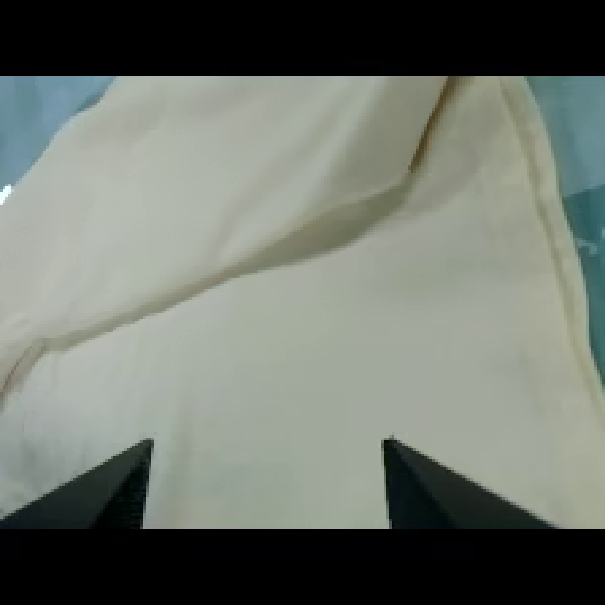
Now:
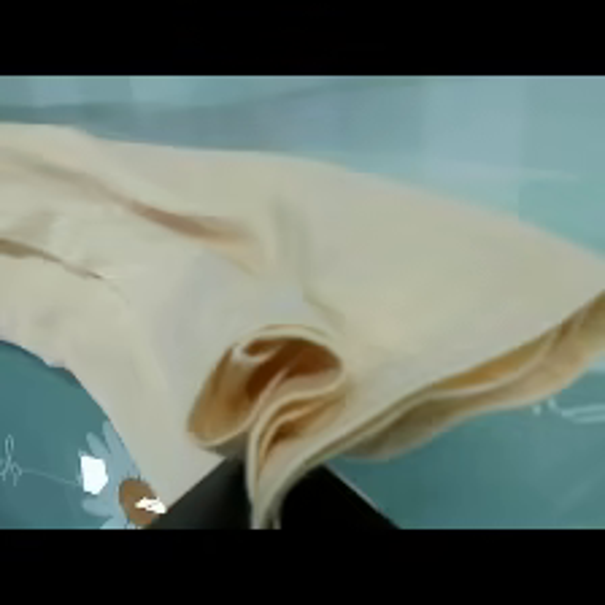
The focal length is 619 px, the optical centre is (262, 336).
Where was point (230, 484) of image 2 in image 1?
on the gripper
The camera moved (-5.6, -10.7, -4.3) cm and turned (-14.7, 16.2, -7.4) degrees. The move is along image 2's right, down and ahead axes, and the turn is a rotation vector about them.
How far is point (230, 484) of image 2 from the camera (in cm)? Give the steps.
Match in image 1: it moves with the camera, so can't triangulate
Estimated depth ≈ 15.6 cm
